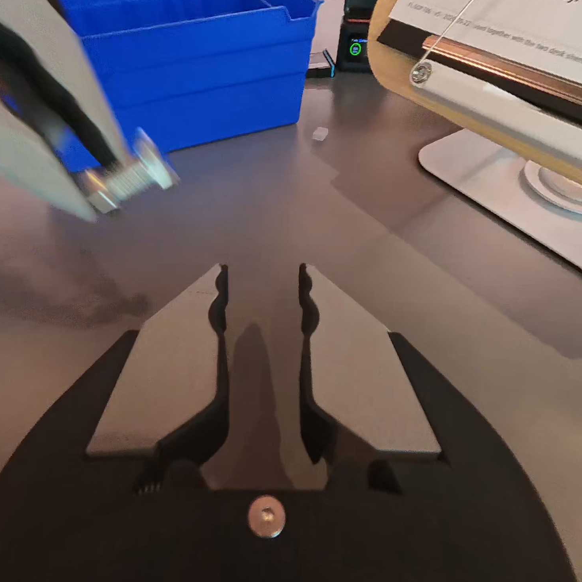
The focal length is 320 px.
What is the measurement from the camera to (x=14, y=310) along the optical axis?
20.4 cm

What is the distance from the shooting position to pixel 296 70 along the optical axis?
0.306 meters

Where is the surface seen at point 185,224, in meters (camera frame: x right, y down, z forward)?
(-0.089, -0.054, 0.259)

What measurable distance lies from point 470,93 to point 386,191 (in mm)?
101

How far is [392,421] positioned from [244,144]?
0.325m

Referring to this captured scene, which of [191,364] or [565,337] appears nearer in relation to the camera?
[191,364]

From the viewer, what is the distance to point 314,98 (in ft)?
1.283

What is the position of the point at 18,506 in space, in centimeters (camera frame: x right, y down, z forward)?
(-4.6, 3.6, 4.9)

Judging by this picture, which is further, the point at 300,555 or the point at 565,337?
the point at 565,337

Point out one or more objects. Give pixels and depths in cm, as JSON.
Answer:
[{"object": "blue bin", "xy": [205, 52], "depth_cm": 26.4}, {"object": "bolt", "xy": [135, 173], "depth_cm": 11.6}, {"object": "document stand", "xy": [543, 146], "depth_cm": 18.3}]

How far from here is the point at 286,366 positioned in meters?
0.191

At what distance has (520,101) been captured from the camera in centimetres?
19.4

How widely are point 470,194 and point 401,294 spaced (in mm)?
126

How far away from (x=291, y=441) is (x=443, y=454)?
11.7 centimetres

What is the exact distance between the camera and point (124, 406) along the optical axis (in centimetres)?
6.8

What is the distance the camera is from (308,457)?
0.535ft

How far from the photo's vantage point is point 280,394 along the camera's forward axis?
18.1 centimetres
